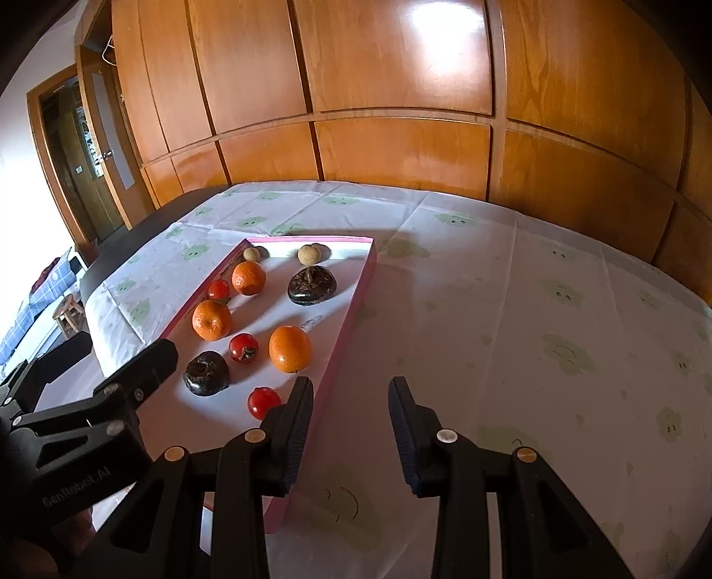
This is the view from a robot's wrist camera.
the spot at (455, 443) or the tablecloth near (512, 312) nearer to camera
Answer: The spot at (455, 443)
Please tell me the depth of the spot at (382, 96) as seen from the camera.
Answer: 38.6cm
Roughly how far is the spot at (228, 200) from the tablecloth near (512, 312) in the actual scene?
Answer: 64.9cm
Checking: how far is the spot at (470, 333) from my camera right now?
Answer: 23.6cm
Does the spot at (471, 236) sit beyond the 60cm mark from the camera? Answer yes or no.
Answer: No
